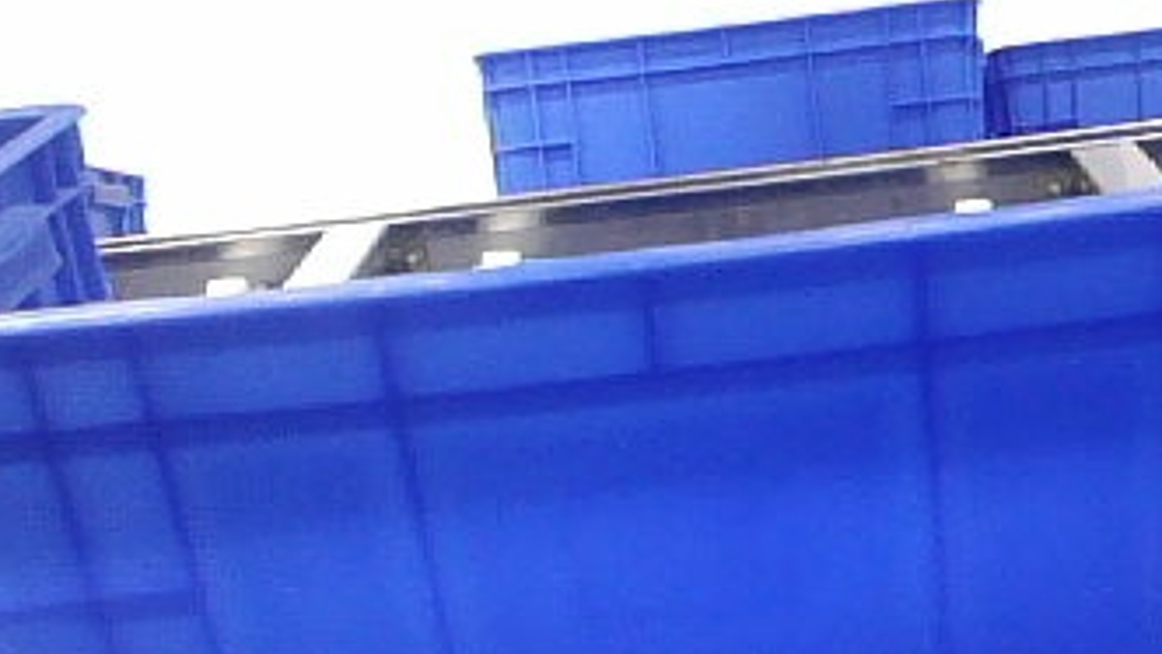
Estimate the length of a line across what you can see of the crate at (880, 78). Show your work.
Real span ≈ 37.7 cm
Edge pixels: (491, 125), (981, 67)
Span in the image = √((981 - 491)² + (125 - 67)²) = 493 px
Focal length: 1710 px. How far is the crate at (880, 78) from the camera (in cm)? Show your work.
Distance = focal length × real span / span in the image = 1710 × 37.7 / 493 = 130.8 cm
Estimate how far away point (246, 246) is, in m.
1.048
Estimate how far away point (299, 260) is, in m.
1.036
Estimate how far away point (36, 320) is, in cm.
43.7
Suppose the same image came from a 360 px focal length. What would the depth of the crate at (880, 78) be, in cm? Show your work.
Distance = focal length × real span / span in the image = 360 × 37.7 / 493 = 27.5 cm
